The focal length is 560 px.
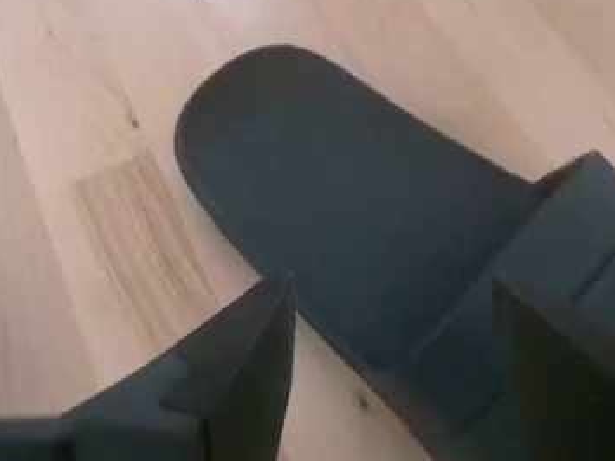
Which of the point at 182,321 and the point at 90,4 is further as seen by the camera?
the point at 90,4

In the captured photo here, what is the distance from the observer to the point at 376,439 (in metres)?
0.186

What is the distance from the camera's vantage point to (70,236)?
0.222 m

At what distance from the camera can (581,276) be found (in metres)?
0.141

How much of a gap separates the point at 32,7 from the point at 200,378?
26.3 cm

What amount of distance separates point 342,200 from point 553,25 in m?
0.145

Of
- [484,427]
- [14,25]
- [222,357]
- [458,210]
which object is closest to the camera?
[222,357]

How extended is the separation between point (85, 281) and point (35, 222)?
33mm

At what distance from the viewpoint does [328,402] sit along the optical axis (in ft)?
0.630

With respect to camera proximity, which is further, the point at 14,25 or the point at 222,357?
the point at 14,25

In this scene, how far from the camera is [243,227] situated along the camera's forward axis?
0.189 m

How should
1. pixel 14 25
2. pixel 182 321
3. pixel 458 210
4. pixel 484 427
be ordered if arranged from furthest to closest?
pixel 14 25 > pixel 182 321 > pixel 458 210 > pixel 484 427

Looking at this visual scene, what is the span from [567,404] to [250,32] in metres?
0.218

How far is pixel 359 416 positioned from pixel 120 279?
0.099 metres

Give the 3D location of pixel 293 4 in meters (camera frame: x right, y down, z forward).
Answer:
(-0.006, -0.105, 0.260)

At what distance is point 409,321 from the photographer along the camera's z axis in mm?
169

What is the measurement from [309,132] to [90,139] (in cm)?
9.7

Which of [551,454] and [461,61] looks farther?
[461,61]

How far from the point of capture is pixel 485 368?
0.139m

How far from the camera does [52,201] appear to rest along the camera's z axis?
0.228 m

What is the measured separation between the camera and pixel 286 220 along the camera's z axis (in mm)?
188

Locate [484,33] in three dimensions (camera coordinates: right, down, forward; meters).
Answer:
(0.080, -0.089, 0.247)

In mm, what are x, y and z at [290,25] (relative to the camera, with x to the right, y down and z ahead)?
(-8, -94, 255)
